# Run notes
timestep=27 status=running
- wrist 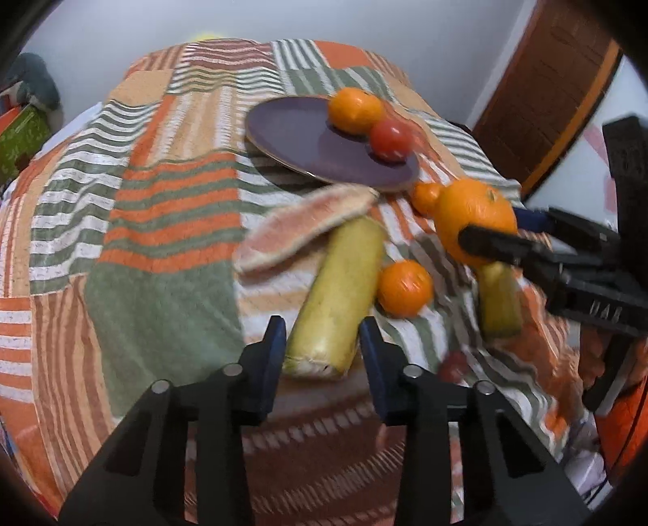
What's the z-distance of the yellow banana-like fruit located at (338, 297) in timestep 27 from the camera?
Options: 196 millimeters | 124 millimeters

124 millimeters

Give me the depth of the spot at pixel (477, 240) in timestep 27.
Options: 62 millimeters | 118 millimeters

118 millimeters

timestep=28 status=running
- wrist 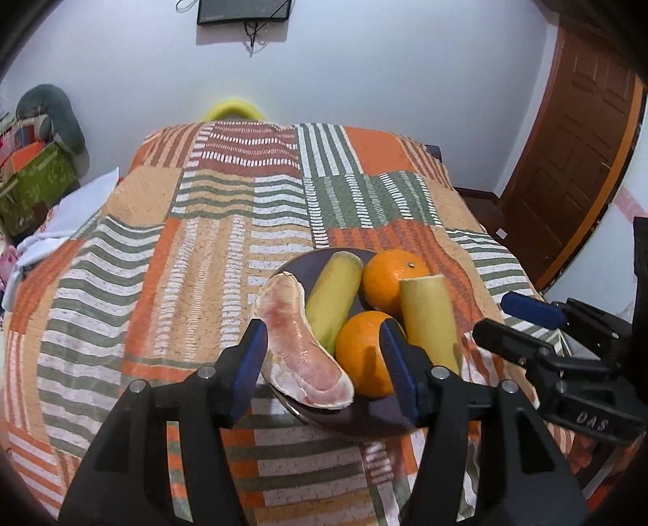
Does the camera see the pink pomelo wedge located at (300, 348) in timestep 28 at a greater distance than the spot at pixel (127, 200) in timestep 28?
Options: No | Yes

No

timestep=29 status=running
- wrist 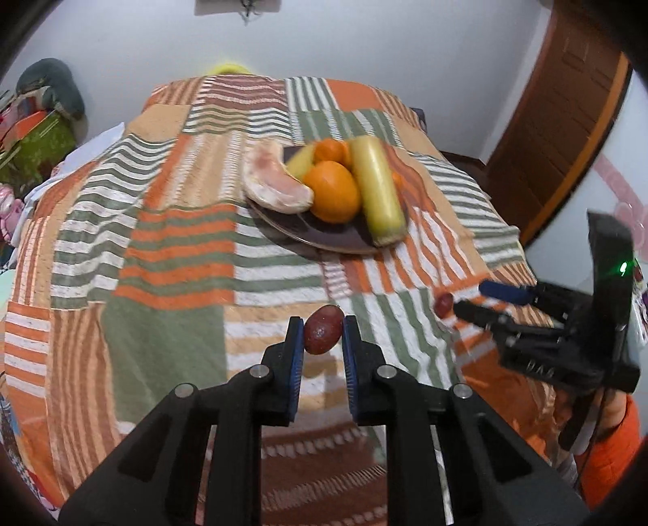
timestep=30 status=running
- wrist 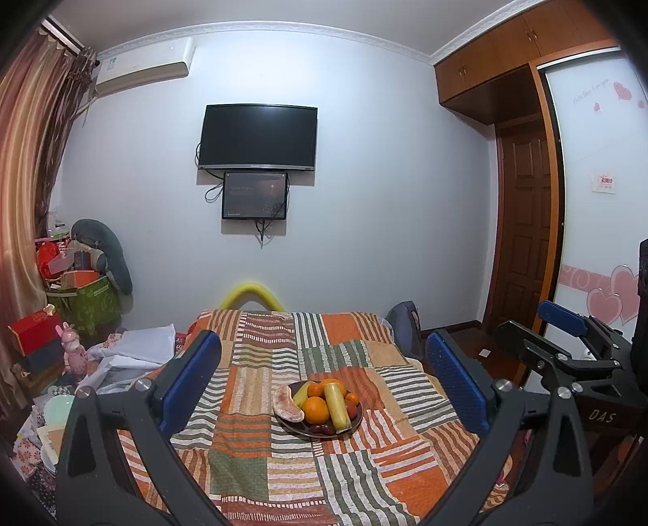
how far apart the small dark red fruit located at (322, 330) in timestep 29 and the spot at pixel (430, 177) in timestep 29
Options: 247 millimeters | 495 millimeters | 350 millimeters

350 millimeters

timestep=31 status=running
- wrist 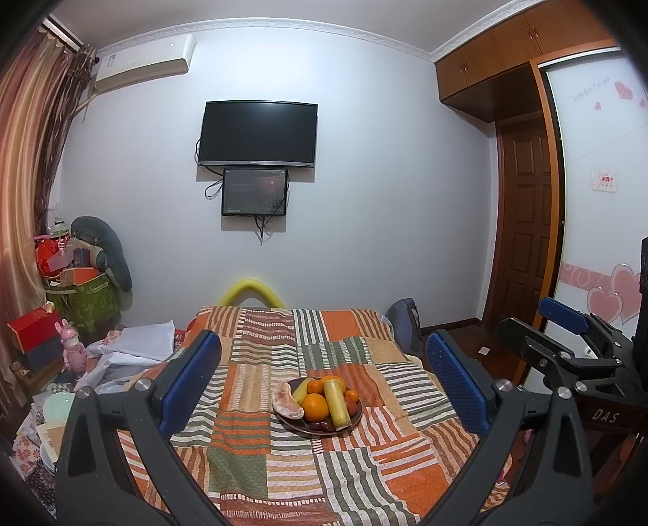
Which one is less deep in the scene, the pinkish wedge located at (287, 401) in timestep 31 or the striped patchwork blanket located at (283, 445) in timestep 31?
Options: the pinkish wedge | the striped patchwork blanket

the striped patchwork blanket

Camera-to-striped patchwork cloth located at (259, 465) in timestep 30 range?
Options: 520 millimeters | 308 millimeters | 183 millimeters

308 millimeters

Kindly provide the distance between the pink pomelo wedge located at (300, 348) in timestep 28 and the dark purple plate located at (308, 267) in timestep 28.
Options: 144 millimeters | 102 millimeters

102 millimeters

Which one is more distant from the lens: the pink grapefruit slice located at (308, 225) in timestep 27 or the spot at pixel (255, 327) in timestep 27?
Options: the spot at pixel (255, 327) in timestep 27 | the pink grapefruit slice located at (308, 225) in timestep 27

the pink grapefruit slice located at (308, 225) in timestep 27

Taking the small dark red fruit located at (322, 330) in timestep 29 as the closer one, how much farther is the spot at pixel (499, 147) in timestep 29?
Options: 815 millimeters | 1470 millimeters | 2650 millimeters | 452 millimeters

1470 millimeters

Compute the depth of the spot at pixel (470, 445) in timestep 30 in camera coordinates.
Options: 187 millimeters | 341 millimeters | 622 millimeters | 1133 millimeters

341 millimeters

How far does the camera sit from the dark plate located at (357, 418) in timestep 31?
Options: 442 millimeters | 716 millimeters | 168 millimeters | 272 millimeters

442 millimeters

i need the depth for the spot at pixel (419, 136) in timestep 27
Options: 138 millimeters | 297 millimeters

297 millimeters

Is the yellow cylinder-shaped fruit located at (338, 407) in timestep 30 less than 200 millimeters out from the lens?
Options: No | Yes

No

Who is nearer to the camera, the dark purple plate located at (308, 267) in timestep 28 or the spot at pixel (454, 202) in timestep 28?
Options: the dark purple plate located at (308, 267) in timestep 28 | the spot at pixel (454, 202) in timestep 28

the dark purple plate located at (308, 267) in timestep 28

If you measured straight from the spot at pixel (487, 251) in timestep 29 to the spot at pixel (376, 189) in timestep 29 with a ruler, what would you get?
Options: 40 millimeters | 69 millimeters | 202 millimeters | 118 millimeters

202 millimeters

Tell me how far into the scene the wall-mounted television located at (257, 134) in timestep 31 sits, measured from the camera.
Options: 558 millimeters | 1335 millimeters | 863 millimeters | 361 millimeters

1335 millimeters

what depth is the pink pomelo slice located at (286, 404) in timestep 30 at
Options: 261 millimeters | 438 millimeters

438 millimeters

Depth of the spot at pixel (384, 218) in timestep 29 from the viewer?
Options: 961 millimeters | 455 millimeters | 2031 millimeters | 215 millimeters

215 millimeters

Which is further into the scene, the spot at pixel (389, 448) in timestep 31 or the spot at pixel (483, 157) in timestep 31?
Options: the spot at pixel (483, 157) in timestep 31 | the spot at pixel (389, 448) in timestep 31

the spot at pixel (483, 157) in timestep 31

